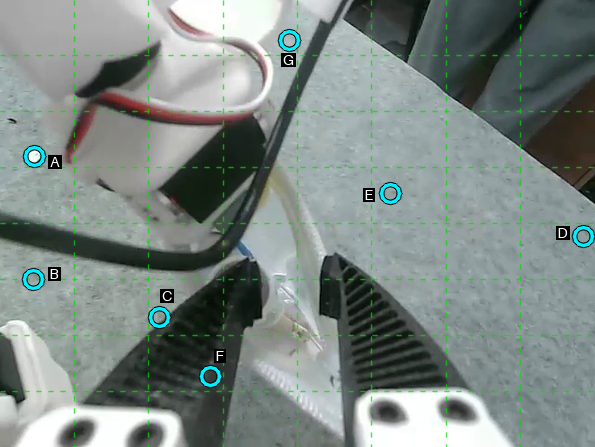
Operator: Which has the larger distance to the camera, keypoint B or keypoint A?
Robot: keypoint A
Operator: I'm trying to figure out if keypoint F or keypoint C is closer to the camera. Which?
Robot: keypoint F
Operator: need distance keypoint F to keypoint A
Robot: 13.8 inches
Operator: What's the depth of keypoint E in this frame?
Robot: 15.3 inches
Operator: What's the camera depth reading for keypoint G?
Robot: 19.2 inches
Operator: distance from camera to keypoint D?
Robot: 15.4 inches
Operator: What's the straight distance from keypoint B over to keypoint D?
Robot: 18.3 inches
